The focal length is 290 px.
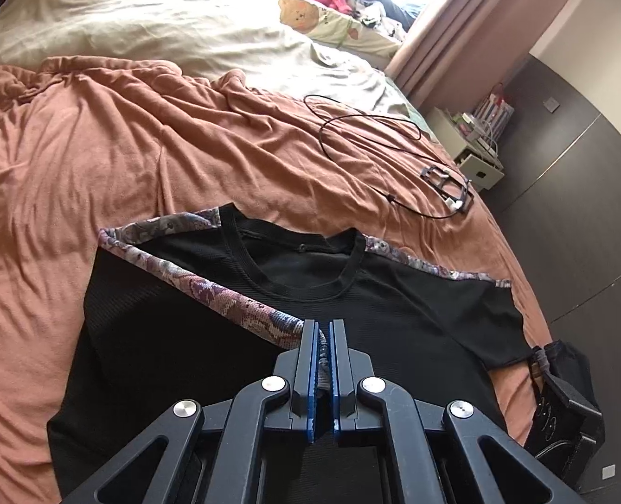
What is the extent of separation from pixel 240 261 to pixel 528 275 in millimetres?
1582

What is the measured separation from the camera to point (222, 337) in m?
0.261

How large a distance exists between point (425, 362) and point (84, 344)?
39.9cm

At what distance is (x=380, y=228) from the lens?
0.450 metres

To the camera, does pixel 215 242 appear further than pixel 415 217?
No

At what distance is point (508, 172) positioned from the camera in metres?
1.347

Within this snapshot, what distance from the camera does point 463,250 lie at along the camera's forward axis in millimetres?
526

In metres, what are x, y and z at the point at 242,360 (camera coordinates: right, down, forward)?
(-0.066, 0.104, 0.256)

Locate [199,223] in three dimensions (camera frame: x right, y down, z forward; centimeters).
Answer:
(-12.5, -3.3, 30.5)

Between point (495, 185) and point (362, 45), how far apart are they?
43.38 inches

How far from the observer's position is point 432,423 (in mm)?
64

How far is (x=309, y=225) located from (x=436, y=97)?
137.5cm

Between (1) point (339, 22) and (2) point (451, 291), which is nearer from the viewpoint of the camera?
(2) point (451, 291)

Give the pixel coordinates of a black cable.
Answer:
(367, 115)

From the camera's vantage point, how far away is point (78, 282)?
0.748ft

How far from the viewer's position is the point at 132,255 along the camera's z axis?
0.253 meters

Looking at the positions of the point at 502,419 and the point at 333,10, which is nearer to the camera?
the point at 502,419

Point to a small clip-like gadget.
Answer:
[448,187]

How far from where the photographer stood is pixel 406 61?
110.5cm
